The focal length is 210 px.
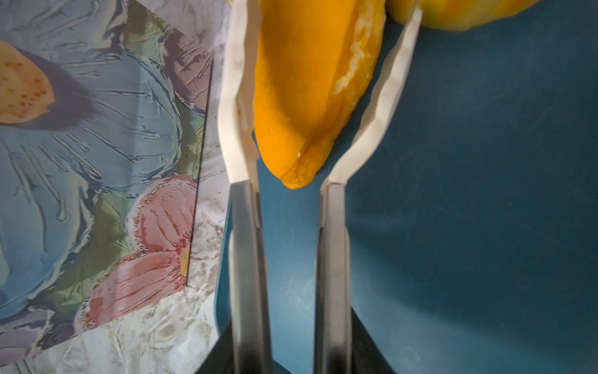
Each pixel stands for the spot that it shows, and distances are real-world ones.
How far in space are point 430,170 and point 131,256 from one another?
20.4 centimetres

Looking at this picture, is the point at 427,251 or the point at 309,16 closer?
the point at 309,16

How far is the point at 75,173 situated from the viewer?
4.80 inches

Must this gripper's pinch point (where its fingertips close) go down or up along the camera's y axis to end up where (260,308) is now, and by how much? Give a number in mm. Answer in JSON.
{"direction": "up", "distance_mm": 18}

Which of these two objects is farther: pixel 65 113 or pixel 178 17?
pixel 178 17

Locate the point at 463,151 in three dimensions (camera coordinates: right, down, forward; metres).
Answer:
(0.085, -0.016, 0.104)

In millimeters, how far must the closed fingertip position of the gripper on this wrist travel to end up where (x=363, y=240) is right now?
56

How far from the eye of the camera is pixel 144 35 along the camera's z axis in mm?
147

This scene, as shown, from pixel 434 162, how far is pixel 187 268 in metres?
0.21

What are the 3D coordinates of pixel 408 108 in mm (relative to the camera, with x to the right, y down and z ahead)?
(63, -40, 116)

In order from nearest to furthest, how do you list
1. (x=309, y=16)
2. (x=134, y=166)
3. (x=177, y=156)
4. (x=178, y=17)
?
(x=309, y=16) < (x=134, y=166) < (x=177, y=156) < (x=178, y=17)

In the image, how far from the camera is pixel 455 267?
0.10 metres

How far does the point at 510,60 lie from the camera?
97 mm

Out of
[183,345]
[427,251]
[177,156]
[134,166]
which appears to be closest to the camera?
[427,251]

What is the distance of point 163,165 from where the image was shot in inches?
6.54

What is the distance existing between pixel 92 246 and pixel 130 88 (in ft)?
0.33

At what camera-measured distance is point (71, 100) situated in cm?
11.8

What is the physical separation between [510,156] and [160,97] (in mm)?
217

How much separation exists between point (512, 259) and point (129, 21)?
0.25m

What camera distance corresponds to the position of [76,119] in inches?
4.73

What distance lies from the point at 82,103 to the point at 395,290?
8.09 inches

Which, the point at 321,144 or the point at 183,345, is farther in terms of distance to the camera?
the point at 183,345

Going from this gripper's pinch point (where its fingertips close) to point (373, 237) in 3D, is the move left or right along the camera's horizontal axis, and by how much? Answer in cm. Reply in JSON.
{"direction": "right", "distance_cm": 4.7}

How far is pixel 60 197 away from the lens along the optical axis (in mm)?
118

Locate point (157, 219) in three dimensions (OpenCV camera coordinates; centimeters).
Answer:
(-10.9, 2.5, 16.7)

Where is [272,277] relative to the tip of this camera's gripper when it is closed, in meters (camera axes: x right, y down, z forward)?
(-0.014, 0.012, 0.058)

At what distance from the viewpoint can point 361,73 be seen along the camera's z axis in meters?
0.09
